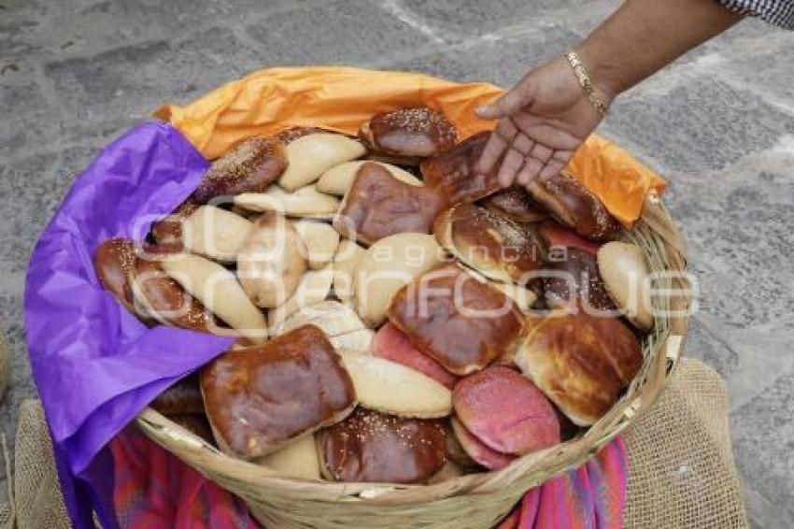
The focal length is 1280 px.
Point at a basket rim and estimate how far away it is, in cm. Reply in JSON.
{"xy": [488, 478], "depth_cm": 96.5}
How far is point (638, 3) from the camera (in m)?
1.113
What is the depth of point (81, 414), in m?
0.996
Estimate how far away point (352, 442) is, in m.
1.038
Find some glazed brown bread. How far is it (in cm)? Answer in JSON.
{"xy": [276, 393], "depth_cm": 102.7}
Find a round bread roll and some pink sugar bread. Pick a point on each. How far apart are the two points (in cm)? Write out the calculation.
Round bread roll: pixel (381, 449), depth ≈ 103.2 cm
Pink sugar bread: pixel (505, 411), depth ≈ 104.9 cm
Offset in the image plane ≈ 10.6 cm
Depth offset = 104.9 − 103.2 = 1.7 cm
Total distance = √(offset in the image plane² + depth offset²) = √(10.6² + 1.7²) = 10.7 cm
